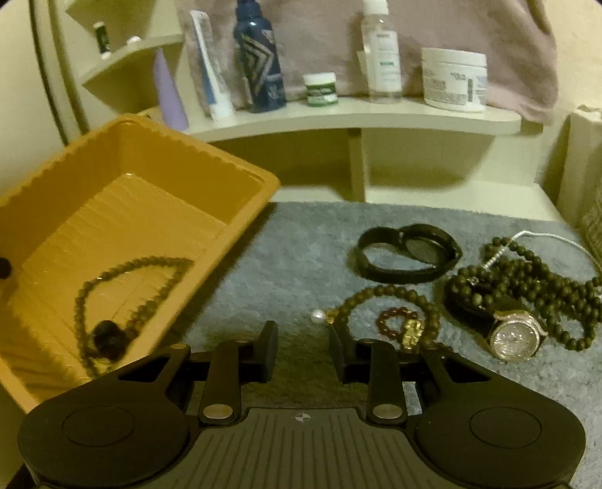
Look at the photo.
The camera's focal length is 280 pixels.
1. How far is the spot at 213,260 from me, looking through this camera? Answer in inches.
The camera is 7.4 inches from the spot at 213,260.
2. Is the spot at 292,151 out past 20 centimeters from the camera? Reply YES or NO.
YES
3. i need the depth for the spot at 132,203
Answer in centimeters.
Looks like 26.6 centimeters.
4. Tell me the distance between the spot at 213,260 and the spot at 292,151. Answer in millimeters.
Close to 220 millimeters.
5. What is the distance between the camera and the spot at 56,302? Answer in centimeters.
The camera is 17.6 centimeters from the spot at 56,302.
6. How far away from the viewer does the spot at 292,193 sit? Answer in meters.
I'd estimate 0.339 meters.
